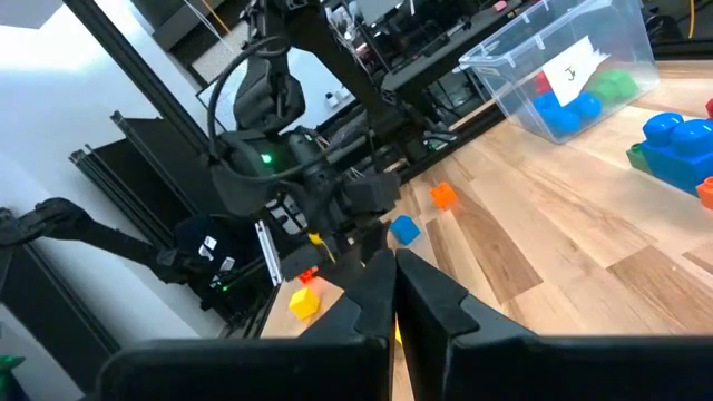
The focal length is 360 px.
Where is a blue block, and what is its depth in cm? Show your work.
Location: (676, 146)
Endpoints: (676, 114), (676, 186)
Apparent span = 186 - 114 = 72 px
Actual span ~ 6.1 cm
Distance = focal length * actual span / apparent span = 360 * 6.1 / 72 = 30.5 cm
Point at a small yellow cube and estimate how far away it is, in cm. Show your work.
Location: (305, 300)
Endpoints: (294, 313), (315, 293)
Apparent span = sqrt((315 - 294)**2 + (313 - 293)**2) = 29 px
Actual span ~ 4.3 cm
Distance = focal length * actual span / apparent span = 360 * 4.3 / 29 = 53.4 cm
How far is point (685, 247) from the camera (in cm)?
26.3
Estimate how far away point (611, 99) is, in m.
0.466
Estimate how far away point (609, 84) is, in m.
0.458
